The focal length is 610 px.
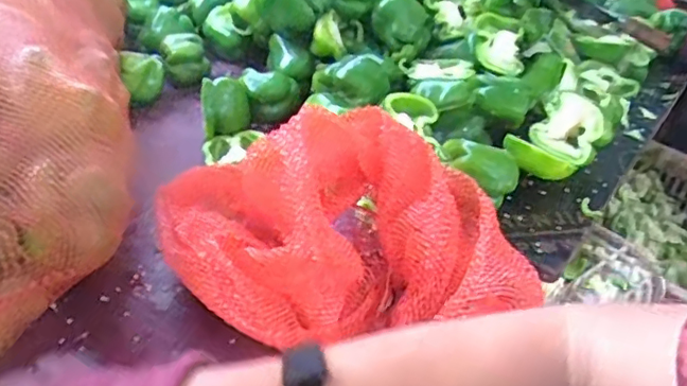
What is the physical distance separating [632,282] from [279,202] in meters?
0.433

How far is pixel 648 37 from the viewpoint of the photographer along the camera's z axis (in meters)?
1.181

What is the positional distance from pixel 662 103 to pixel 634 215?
0.241 metres

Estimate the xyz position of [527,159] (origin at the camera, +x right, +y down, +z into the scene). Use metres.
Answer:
(0.232, -0.042, 0.766)

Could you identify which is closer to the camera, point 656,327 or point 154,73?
point 656,327

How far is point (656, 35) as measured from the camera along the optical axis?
1183 millimetres

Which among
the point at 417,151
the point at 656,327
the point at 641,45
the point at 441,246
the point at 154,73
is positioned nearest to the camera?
the point at 656,327

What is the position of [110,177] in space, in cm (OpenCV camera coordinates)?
(-20.4, -1.3, 53.3)

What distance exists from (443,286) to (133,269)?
0.326m

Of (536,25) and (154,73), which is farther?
(536,25)

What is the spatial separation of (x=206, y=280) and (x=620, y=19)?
39.37 inches

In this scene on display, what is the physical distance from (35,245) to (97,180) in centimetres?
7.3

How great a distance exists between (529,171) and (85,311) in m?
0.547

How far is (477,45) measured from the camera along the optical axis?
0.944 meters

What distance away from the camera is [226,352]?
1.867 ft

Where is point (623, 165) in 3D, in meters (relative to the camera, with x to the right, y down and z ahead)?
(0.393, -0.038, 0.851)

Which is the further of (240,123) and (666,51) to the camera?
(666,51)

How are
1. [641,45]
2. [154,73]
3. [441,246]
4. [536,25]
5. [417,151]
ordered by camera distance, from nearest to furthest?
[441,246] < [417,151] < [154,73] < [536,25] < [641,45]

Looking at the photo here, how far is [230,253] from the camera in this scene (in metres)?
0.544

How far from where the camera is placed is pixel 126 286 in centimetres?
62.8

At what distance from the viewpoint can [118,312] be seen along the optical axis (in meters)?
0.605

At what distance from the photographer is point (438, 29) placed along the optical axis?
98.9cm

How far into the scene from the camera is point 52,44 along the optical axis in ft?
1.954
